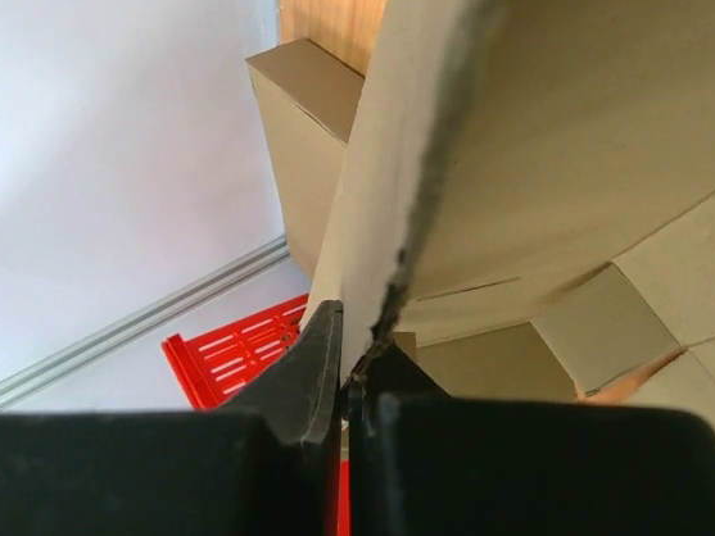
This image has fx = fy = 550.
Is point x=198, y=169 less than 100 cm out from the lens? Yes.
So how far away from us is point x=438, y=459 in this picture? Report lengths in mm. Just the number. 32
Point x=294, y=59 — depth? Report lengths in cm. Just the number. 46.9
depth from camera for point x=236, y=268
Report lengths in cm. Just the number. 93.6
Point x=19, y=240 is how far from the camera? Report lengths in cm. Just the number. 61.6
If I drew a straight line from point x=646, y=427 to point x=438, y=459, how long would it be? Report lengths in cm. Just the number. 1.3
